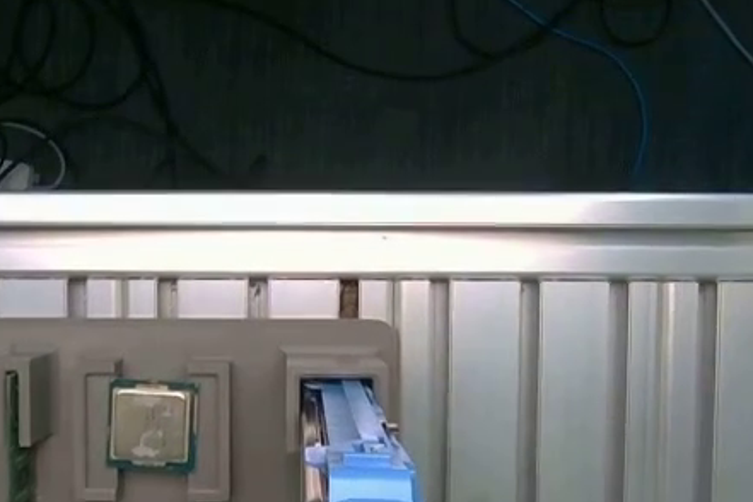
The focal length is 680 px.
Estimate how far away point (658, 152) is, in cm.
111.6
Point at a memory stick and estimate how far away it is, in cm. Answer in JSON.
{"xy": [23, 496], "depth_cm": 27.4}
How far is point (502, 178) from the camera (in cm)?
111.4
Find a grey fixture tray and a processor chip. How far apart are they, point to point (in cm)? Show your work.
Grey fixture tray: pixel (270, 345), depth: about 29.0 cm
Processor chip: pixel (152, 427), depth: about 27.7 cm
Difference in the image plane: about 5.8 cm
Depth difference = 29.0 - 27.7 = 1.3 cm
Distance = sqrt(difference in the image plane^2 + depth difference^2) = sqrt(5.8^2 + 1.3^2) = 5.9 cm
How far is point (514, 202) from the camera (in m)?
0.29
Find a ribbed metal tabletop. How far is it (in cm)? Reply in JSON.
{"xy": [610, 437], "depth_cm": 29.9}
